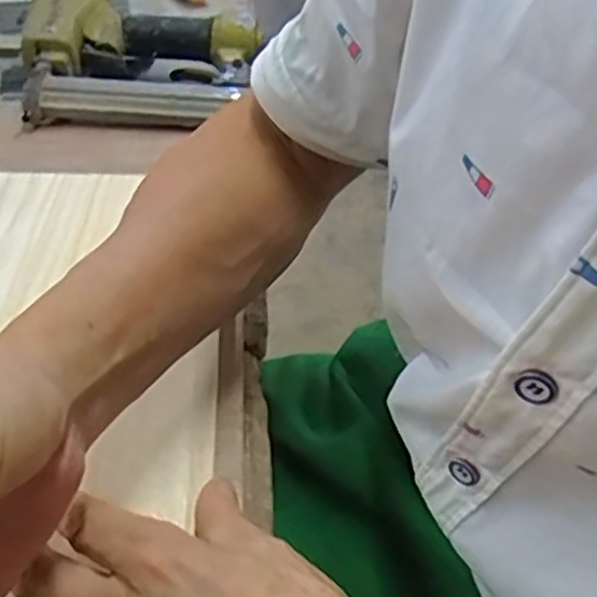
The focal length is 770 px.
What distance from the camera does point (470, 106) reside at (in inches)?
9.28

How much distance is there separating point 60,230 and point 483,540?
0.313 meters

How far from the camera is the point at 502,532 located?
277 millimetres

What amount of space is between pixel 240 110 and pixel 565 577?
252 mm

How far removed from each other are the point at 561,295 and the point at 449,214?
0.186 feet

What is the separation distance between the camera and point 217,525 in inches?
11.02

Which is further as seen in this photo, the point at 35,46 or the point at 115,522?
the point at 35,46

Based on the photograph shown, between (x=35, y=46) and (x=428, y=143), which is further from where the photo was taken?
(x=35, y=46)

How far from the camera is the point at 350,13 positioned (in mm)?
312

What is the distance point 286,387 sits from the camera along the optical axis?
1.459ft

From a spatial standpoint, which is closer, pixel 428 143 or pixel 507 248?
pixel 507 248

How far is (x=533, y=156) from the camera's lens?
0.217 meters

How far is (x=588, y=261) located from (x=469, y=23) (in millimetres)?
89

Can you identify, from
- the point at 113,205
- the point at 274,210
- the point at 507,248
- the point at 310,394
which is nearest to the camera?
the point at 507,248

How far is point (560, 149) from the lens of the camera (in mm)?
209

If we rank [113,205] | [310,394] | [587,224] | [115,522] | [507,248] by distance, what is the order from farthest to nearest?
[113,205]
[310,394]
[115,522]
[507,248]
[587,224]

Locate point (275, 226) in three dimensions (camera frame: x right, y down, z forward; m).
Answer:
(-0.011, -0.034, 0.362)

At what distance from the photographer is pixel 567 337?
20.9cm

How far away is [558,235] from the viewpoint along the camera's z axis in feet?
0.697

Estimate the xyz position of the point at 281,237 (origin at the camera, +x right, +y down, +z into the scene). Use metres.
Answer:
(-0.008, -0.029, 0.365)

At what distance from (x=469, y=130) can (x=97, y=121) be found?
422 millimetres

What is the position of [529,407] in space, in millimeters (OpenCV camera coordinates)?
(68, 32, 229)

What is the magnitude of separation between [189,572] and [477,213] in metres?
0.140
